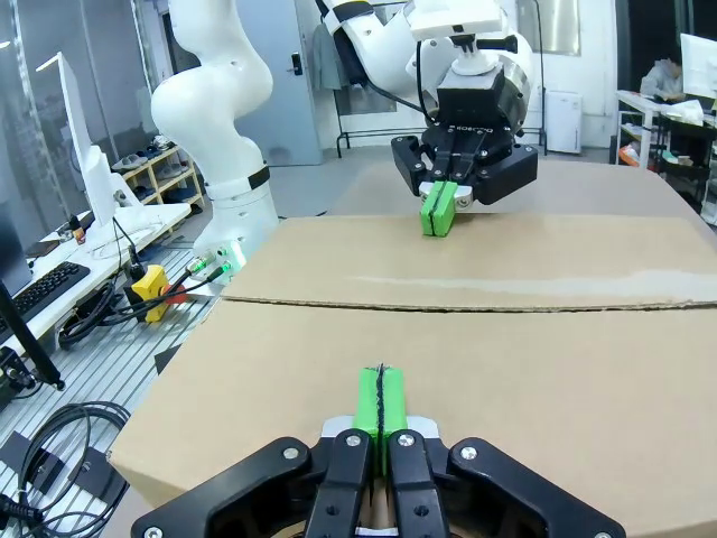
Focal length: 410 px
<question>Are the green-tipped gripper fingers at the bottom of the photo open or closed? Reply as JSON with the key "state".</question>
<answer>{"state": "closed"}</answer>
<question>What distance separates the box at x=471, y=381 from pixel x=555, y=49 (meters)?</question>
<answer>About 4.24 m</answer>
<question>closer to camera: the box at x=471, y=381 or pixel x=267, y=337?</question>
<answer>The box at x=471, y=381</answer>
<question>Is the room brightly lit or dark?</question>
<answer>The room is brightly lit.</answer>
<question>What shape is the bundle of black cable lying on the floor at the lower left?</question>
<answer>It is coiled into rough loops.</answer>
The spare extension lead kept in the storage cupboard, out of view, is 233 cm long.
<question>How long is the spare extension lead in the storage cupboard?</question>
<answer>The spare extension lead is 233 cm long.</answer>
<question>Where along the depth axis is pixel x=283, y=42, counting from the camera (meters)?</question>
<answer>About 3.19 m</answer>
